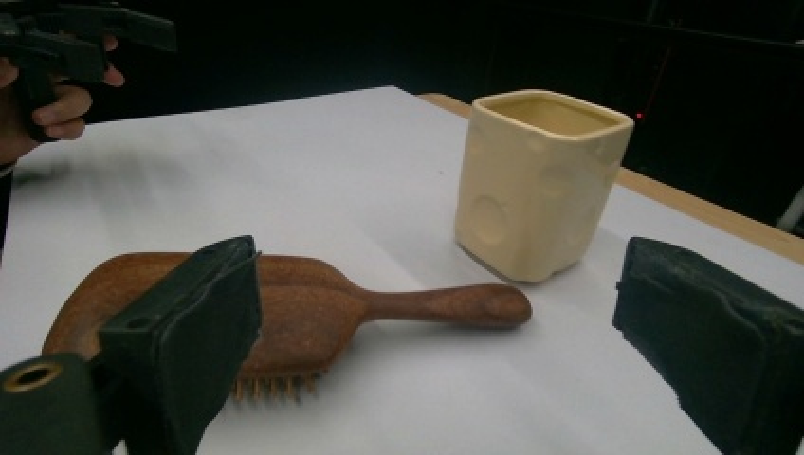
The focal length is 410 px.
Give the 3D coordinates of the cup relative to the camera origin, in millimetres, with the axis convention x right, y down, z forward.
[80, -48, 220]
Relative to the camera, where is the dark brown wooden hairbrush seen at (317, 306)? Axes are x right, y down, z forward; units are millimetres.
[-40, 38, 201]
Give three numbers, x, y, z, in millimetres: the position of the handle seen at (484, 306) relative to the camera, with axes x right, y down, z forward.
[47, 43, 230]
